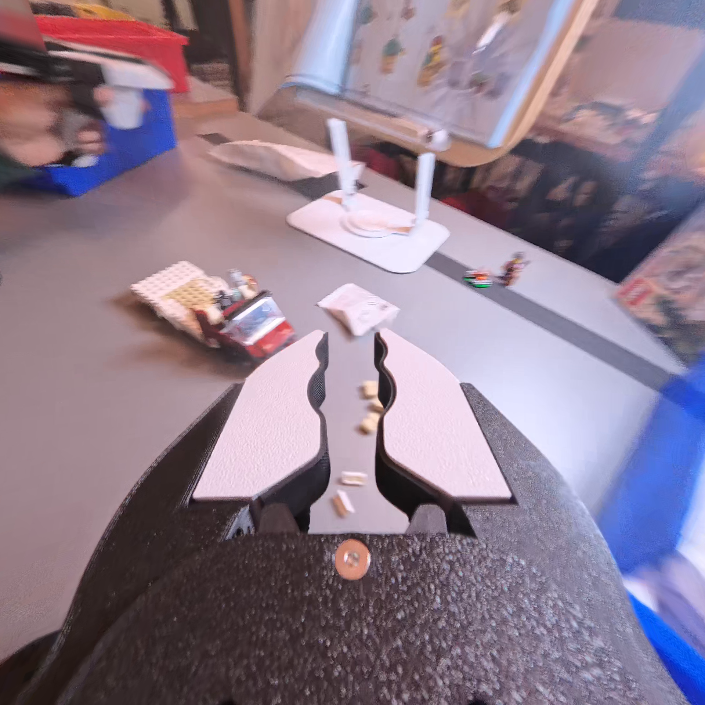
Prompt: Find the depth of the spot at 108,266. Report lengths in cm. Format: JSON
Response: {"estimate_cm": 36.6}

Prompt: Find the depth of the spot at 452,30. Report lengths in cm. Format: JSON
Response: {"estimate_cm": 26.5}

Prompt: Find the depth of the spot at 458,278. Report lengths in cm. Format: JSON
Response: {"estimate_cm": 42.0}

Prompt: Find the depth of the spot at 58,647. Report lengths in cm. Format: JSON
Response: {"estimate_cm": 4.3}

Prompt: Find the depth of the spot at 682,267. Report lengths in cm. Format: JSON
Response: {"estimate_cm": 35.0}

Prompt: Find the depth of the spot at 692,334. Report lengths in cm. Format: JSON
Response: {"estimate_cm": 34.3}

